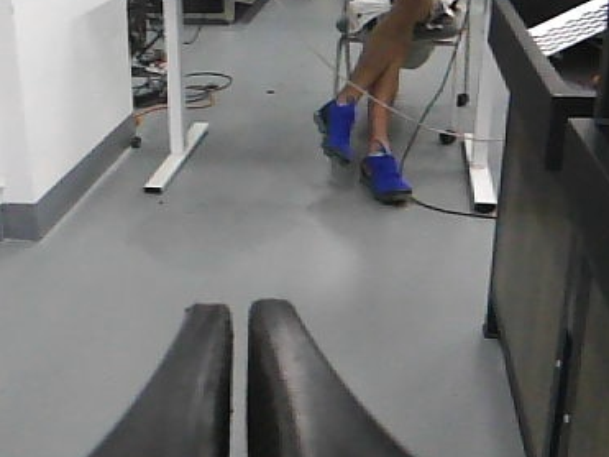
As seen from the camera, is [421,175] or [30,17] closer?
[30,17]

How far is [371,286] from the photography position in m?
2.13

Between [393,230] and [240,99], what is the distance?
148.8 cm

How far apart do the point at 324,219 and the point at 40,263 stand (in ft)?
2.78

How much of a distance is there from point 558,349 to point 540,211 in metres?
0.31

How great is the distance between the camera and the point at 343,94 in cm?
274.1

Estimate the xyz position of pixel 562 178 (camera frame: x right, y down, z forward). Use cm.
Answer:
(29.8, -6.0, 97.8)

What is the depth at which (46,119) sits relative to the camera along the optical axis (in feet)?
7.65

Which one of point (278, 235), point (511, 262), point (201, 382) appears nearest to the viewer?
point (201, 382)

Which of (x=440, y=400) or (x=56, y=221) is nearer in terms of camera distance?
(x=440, y=400)

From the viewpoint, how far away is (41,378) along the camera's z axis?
174.5 centimetres

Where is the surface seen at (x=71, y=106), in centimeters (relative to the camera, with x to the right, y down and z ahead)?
(-73.6, -38.4, 249.1)

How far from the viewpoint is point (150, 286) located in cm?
210.3

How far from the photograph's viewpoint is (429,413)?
66.18 inches

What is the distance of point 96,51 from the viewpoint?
265.6 cm

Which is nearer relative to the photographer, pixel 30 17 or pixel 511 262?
pixel 511 262

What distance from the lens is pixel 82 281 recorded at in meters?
2.12

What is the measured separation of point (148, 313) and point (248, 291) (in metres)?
0.27

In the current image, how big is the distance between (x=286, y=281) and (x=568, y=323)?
1.10m

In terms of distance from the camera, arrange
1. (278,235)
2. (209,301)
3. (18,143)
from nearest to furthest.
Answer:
(209,301) → (18,143) → (278,235)

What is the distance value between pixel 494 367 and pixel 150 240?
1.04m

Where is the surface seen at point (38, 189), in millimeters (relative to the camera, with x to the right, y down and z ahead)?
(-780, -111, 2326)

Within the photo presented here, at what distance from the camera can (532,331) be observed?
1429mm
